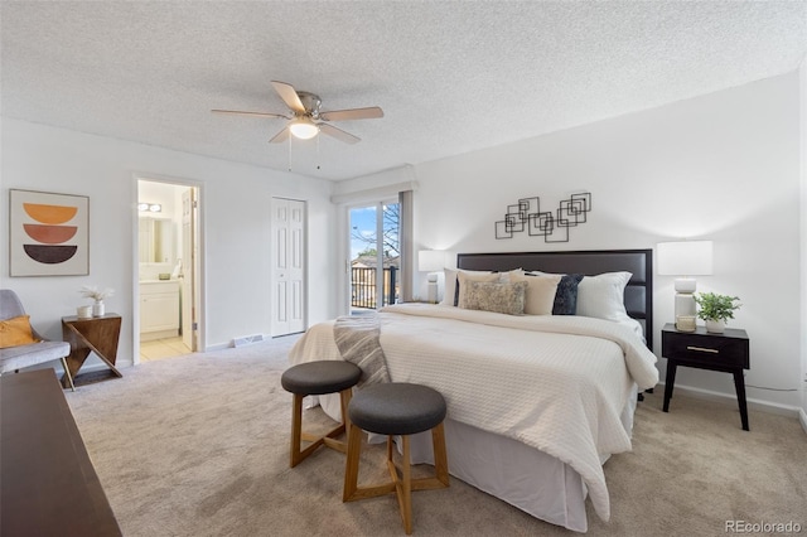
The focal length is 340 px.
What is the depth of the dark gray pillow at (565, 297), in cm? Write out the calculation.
Edge pixels: (571, 274), (563, 315)
Physical size ≈ 35.5 cm
Size in pixels = √((571 − 563)² + (315 − 274)²) = 42 px
Depth = focal length × physical size / size in pixels = 340 × 35.5 / 42 = 287.4 cm
